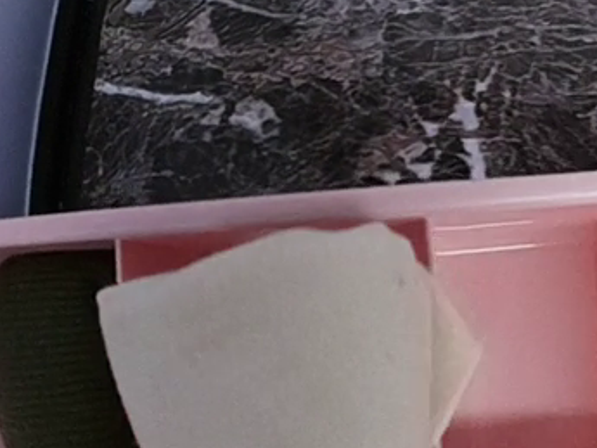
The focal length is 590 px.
- Which is nearest the camera out of point 83,236 and point 139,346?
[A] point 83,236 [B] point 139,346
- [B]
- If I drew a straight line from point 83,236 to point 139,346, how long would it be?
[A] 4.5 centimeters [B] 13.6 centimeters [C] 7.8 centimeters
- [A]
- i need the depth for point 400,56
[A] 2.4 centimeters [B] 9.4 centimeters [C] 4.7 centimeters [D] 18.6 centimeters
- [D]
- Give me the depth of point 274,87.
[A] 10.6 centimeters [B] 63.1 centimeters [C] 34.8 centimeters [D] 19.2 centimeters
- [D]
- Depth to point 87,405, please.
[A] 2.9 centimeters [B] 12.4 centimeters [C] 6.0 centimeters [D] 1.4 centimeters
- [B]
- Let me know the depth of point 333,54.
[A] 38.9 centimeters [B] 163.4 centimeters [C] 19.0 centimeters [D] 79.7 centimeters
- [C]
- depth from camera for point 123,230
[A] 10.9 centimeters [B] 20.1 centimeters
- [A]
